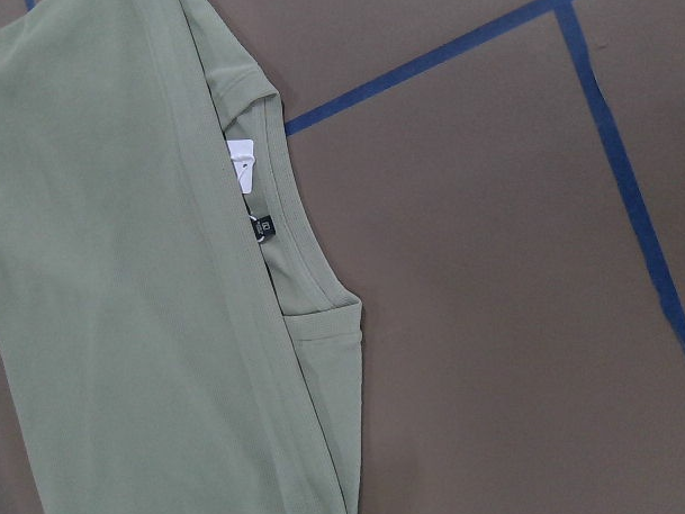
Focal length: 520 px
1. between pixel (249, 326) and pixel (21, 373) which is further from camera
Pixel (21, 373).
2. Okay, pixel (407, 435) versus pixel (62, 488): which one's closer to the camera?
Pixel (407, 435).
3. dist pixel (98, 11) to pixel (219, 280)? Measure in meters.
~0.253 metres.
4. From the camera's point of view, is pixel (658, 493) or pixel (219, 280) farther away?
Pixel (219, 280).
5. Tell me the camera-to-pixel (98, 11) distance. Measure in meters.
~0.435 metres.
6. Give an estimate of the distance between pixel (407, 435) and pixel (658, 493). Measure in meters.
~0.146 metres.
